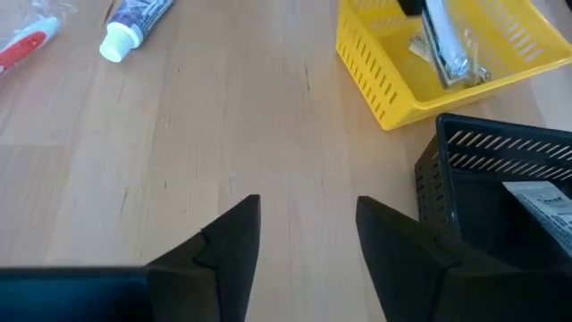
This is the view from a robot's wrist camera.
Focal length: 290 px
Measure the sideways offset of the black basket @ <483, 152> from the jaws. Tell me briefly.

Something like 12.9 cm right.

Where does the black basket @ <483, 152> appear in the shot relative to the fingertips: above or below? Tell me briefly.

In the shot, the black basket @ <483, 152> is above the fingertips.

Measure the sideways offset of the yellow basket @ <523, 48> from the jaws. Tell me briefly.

Something like 18.8 cm right.

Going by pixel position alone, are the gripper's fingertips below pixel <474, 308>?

No.

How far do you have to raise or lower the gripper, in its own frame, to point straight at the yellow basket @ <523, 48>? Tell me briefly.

5.9 cm up.

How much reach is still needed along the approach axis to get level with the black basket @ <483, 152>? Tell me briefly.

Roughly 9.5 cm.

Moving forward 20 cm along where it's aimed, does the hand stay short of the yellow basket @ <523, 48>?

No

